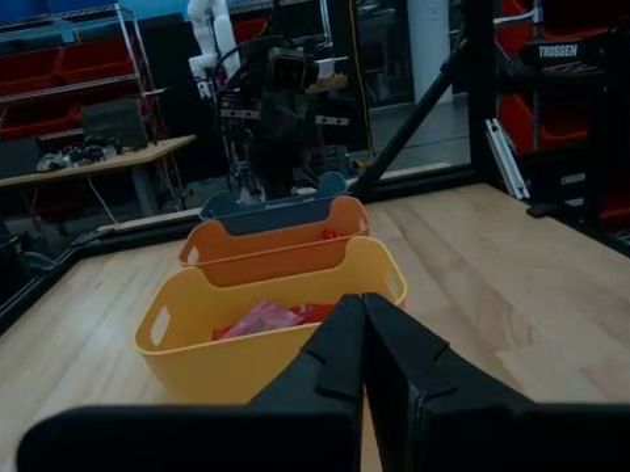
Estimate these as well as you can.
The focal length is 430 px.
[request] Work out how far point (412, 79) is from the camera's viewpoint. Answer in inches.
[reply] Close to 170.4 in.
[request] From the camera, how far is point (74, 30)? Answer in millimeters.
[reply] That's 3315 mm.
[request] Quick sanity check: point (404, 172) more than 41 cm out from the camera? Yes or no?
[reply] Yes.
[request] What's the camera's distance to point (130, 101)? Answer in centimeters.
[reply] Its depth is about 298.6 cm.
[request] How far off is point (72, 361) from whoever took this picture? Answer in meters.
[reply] It's 0.441 m away.
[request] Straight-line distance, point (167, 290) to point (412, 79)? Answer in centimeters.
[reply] The distance is about 442.2 cm.
